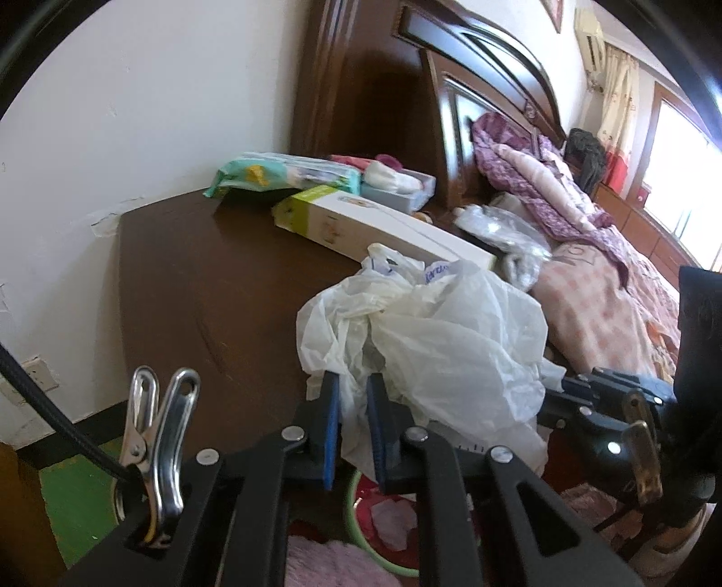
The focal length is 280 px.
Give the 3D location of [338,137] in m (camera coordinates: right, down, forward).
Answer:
(-0.021, -0.301, 0.419)

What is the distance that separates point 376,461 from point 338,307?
7.6 cm

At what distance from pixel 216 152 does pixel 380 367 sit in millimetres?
396

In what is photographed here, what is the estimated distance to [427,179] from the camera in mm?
367

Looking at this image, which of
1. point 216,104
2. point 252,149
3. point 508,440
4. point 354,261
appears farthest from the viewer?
point 252,149

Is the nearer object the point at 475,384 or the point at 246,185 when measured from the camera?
the point at 475,384

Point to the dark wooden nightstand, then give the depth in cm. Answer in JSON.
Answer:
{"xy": [194, 280], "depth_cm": 20.2}

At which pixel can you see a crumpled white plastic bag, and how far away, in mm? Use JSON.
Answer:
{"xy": [456, 343], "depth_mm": 101}

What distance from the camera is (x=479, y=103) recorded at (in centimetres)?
42.7

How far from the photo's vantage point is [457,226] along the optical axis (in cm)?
36.1

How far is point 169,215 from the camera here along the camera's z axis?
0.922 ft

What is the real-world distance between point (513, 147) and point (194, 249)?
2.245ft

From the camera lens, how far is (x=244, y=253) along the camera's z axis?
0.238 m

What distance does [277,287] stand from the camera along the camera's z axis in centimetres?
21.0

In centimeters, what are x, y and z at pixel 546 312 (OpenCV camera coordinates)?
(28.4, 0.5, 32.9)

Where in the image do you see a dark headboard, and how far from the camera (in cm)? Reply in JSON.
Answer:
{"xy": [384, 104], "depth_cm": 41.4}

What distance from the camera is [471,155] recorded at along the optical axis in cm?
43.9

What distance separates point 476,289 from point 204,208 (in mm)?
327

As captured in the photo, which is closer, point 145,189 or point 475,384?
point 475,384

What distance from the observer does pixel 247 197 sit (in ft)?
1.087
